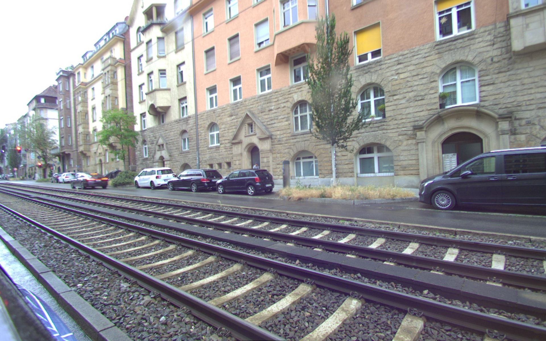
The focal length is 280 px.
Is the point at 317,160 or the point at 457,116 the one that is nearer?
the point at 457,116

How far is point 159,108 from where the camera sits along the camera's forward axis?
29.4 metres

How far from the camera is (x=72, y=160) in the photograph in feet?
168

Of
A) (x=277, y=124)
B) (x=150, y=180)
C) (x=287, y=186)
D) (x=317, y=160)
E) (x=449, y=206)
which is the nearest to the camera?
(x=449, y=206)

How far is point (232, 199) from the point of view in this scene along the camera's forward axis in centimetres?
1454

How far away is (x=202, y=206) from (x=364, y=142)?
9640 millimetres

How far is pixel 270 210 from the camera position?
9324 millimetres

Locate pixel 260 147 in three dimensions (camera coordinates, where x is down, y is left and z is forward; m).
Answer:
(-1.55, 0.64, 20.92)

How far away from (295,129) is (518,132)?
456 inches

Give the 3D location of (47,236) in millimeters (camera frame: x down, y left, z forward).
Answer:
(1560, 5316, 6816)

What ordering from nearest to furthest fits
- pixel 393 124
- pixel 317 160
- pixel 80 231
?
pixel 80 231, pixel 393 124, pixel 317 160

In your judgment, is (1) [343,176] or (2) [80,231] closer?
(2) [80,231]

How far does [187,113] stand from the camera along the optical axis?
1072 inches

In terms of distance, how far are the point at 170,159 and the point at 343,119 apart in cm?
2150

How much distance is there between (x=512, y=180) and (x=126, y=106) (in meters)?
39.9

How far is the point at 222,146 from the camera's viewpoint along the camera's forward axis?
2392 cm

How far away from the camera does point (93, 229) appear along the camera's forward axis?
322 inches

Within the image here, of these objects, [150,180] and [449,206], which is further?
[150,180]

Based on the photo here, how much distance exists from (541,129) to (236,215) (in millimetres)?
12366

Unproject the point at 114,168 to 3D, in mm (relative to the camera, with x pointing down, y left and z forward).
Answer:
(-212, 21203, 38956)

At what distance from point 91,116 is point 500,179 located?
5095 cm

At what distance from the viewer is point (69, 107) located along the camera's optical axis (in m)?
51.3

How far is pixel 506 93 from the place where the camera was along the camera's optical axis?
39.1ft
